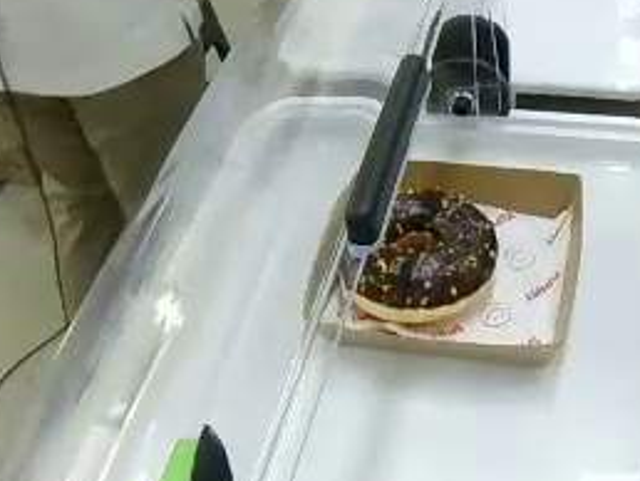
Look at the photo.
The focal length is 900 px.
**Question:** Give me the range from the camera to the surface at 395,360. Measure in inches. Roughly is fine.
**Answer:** 19 in

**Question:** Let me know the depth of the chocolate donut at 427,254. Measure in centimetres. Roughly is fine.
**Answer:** 50 cm

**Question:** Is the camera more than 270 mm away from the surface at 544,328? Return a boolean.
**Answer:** True

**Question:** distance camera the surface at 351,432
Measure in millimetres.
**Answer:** 459 mm

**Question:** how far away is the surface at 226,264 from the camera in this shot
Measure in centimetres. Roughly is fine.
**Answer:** 34 cm

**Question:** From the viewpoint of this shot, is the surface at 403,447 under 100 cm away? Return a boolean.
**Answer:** True

